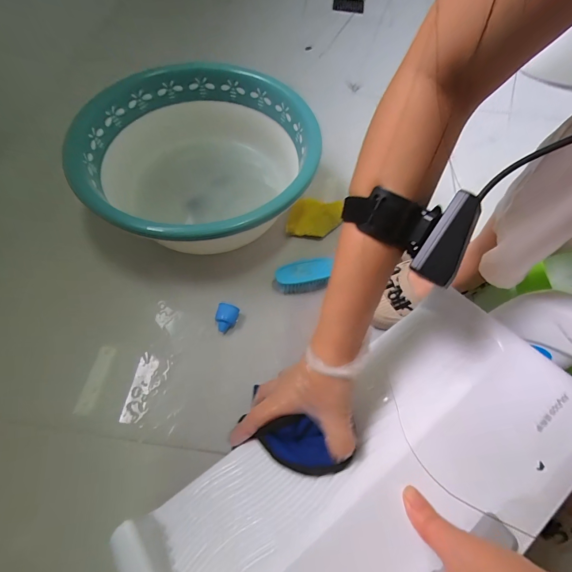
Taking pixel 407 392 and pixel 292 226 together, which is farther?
pixel 292 226

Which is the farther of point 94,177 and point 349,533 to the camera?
point 94,177

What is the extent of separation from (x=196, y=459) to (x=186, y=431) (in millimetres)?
38

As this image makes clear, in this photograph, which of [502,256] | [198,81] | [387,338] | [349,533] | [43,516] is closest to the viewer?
[349,533]

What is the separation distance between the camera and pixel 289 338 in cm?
47.9

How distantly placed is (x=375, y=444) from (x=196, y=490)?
0.558 feet

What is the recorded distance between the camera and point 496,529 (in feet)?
0.76

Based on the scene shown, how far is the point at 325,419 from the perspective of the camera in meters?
0.27

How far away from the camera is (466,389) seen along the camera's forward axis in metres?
0.30

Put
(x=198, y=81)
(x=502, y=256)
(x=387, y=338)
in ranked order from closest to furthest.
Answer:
(x=502, y=256) → (x=387, y=338) → (x=198, y=81)

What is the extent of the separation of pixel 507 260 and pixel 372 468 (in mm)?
218

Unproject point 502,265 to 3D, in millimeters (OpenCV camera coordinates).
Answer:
(199, -18, 294)

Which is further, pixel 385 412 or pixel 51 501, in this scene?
pixel 51 501

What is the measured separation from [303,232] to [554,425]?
0.41 metres

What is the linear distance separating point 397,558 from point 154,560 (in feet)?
0.60

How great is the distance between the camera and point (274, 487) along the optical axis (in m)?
0.28

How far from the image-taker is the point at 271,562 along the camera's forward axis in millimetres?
237

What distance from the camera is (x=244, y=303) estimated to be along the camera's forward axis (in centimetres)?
51.0

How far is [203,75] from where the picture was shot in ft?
1.88

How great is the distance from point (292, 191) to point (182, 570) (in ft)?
1.34

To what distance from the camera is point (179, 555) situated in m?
0.26

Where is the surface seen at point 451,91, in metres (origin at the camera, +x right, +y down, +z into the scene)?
(0.110, -0.129, 0.212)

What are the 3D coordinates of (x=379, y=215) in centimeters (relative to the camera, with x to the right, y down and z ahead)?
(7.0, -5.3, 23.9)
